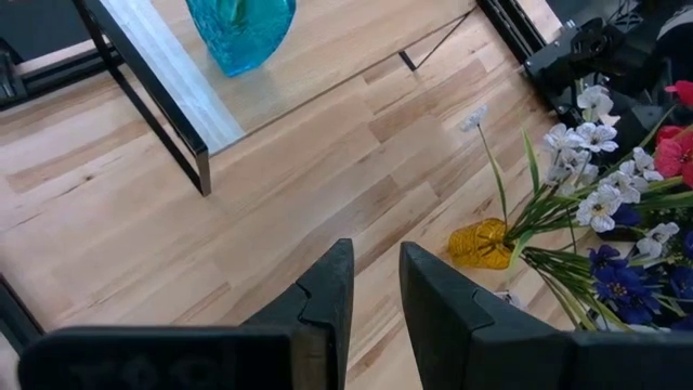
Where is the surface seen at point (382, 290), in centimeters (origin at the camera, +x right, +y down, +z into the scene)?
(4.8, 13.2, 49.7)

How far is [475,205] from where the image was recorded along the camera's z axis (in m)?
0.582

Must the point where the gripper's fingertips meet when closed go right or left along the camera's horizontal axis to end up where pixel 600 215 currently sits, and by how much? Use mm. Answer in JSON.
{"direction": "right", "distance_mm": 203}

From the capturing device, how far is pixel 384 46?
40.7cm

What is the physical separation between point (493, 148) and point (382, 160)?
220mm

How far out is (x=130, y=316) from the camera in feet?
1.290

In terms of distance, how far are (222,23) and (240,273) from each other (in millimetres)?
289

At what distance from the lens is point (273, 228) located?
0.466 m

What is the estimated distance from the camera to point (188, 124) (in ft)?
0.935

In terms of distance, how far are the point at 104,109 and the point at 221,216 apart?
19.3 cm

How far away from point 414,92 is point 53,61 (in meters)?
0.497

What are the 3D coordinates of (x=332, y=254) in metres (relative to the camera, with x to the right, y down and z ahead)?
(-0.004, 0.015, 0.092)

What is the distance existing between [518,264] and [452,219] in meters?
0.144

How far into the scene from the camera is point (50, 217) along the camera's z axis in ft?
1.275

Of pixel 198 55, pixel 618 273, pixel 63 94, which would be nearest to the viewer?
pixel 618 273

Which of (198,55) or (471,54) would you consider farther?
(471,54)

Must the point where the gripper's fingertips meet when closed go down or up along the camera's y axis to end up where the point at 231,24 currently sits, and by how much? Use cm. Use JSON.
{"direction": "up", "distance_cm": 15.4}

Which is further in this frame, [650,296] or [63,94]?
[63,94]

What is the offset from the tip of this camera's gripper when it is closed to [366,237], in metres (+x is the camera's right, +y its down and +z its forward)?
(0.015, 0.039, 0.397)

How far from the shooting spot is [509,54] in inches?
27.10

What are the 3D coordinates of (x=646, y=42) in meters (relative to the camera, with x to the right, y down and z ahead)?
(0.460, -0.239, 0.536)

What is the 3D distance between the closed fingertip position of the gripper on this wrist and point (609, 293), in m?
0.296

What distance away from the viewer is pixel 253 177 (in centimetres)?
47.3

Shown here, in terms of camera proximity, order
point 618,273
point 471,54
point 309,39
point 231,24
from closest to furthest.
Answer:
point 231,24 → point 618,273 → point 309,39 → point 471,54

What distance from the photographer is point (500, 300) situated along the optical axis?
68 millimetres

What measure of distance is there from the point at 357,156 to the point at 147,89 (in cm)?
30.6

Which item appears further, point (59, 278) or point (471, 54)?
point (471, 54)
